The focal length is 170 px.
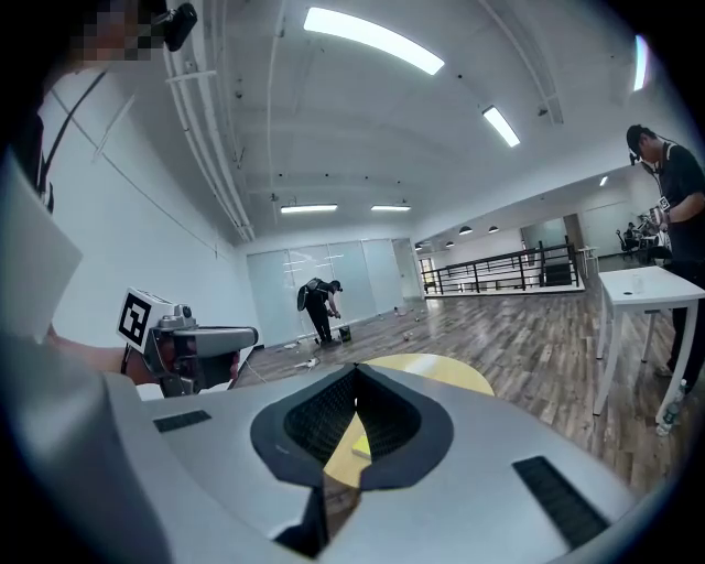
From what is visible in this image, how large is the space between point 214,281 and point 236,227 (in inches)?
51.45

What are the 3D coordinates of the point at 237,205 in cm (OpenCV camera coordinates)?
(-191.5, -129.1, 220.7)

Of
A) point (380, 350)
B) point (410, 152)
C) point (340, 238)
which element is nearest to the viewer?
point (380, 350)

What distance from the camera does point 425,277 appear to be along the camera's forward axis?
596.2 centimetres

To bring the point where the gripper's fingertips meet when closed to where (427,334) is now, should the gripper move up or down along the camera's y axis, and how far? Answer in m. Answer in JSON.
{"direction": "down", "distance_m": 0.764}

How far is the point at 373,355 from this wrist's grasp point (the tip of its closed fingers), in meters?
2.477

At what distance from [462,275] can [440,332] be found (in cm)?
328.1

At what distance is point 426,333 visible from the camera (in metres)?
2.683

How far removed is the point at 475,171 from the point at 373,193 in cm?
284.6

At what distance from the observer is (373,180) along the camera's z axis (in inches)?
159.27

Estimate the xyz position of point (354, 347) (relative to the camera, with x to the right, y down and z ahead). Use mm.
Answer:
(-40, 1085, 2822)

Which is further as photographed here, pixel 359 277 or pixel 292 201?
pixel 359 277

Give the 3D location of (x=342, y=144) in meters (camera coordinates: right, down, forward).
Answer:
(-0.279, -2.725, 2.669)

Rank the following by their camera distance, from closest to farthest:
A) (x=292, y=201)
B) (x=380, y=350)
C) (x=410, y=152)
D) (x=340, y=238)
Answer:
(x=380, y=350) < (x=410, y=152) < (x=292, y=201) < (x=340, y=238)

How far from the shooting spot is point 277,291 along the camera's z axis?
3945 mm

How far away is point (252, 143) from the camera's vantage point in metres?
2.033

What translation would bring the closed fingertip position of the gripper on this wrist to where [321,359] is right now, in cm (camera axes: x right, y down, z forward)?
(-56.5, 115.0, 244.5)

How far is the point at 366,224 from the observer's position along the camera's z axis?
504.3 centimetres

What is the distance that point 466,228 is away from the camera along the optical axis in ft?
16.760

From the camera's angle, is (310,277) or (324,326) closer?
(324,326)

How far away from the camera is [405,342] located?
100.69 inches

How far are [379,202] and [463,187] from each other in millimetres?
2500

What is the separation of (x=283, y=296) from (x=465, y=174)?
19.092 ft

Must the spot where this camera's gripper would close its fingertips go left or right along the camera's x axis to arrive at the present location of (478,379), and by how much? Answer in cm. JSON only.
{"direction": "right", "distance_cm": 39.3}

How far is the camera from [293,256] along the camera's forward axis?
416.9 centimetres

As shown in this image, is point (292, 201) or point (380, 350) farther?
point (292, 201)

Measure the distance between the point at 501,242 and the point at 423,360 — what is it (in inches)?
244.00
